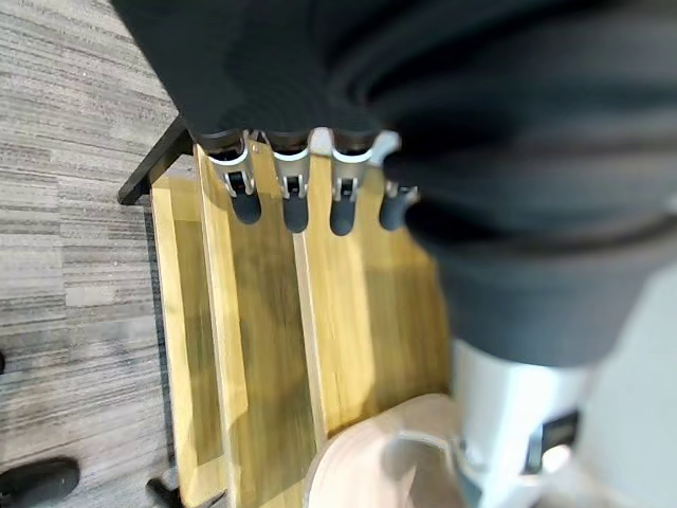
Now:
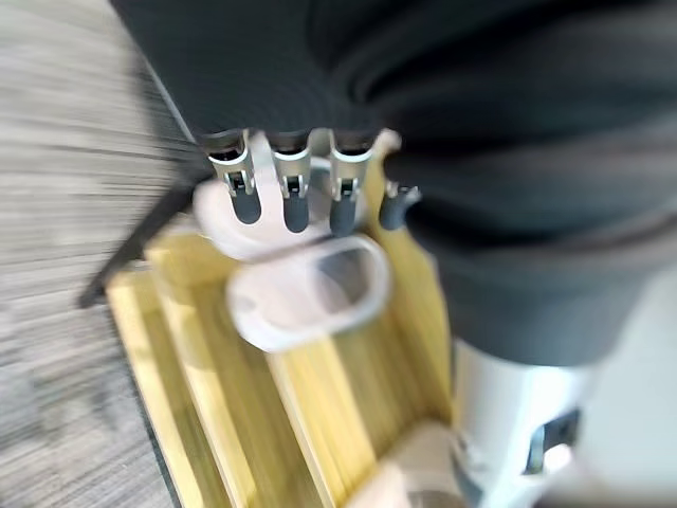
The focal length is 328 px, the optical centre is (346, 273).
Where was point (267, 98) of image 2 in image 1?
on the gripper
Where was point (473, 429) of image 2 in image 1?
on the gripper
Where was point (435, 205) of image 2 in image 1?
on the gripper
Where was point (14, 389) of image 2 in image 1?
[44, 261]
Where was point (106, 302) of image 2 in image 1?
[146, 203]
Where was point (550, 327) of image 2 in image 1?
on the gripper
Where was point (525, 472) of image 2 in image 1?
on the gripper
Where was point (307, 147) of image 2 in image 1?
on the gripper
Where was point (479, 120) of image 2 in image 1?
on the gripper
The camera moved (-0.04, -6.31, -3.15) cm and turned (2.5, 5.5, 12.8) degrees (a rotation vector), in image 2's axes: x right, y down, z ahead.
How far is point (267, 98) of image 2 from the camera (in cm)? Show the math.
Same point in image 1: it moves with the camera, so can't triangulate
Estimated depth ≈ 7.1 cm
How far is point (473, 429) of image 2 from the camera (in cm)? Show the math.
Same point in image 1: it moves with the camera, so can't triangulate
Estimated depth ≈ 13.0 cm
